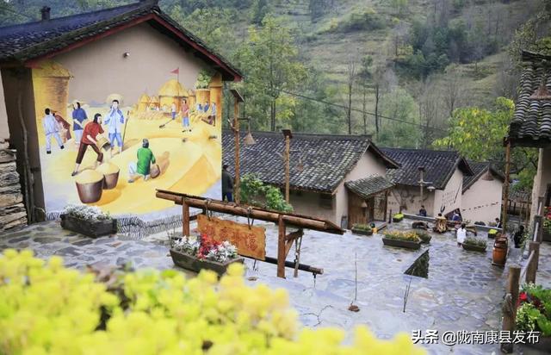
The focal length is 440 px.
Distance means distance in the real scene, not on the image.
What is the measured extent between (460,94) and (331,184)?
3005 centimetres

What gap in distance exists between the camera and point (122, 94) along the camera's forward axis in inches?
419

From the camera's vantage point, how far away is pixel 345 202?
18.8m

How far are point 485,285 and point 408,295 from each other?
2.94 metres

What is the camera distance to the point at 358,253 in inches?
519

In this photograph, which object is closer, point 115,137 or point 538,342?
point 538,342

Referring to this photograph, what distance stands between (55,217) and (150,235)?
2.47m

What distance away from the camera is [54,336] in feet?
5.31

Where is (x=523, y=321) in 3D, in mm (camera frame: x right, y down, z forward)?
(3349, 1945, 5918)

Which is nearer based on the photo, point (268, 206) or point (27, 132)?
point (27, 132)

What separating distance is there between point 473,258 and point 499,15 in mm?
58906

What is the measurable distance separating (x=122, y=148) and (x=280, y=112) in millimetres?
21486

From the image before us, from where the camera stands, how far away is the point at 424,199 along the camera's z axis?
938 inches

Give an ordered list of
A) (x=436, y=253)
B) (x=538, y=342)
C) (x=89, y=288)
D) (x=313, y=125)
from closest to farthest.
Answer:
(x=89, y=288) → (x=538, y=342) → (x=436, y=253) → (x=313, y=125)

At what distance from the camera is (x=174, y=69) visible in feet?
39.2

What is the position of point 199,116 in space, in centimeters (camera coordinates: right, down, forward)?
(-220, -175, 1266)

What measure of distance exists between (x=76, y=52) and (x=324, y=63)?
51.5 m

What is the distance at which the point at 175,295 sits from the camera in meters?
2.08

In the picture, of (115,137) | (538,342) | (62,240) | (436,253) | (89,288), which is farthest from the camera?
(436,253)

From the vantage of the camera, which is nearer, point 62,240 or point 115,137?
point 62,240

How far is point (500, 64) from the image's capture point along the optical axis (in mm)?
50656

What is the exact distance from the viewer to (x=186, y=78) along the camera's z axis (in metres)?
12.3

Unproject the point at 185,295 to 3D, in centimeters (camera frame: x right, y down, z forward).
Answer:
(-44, 58, 217)
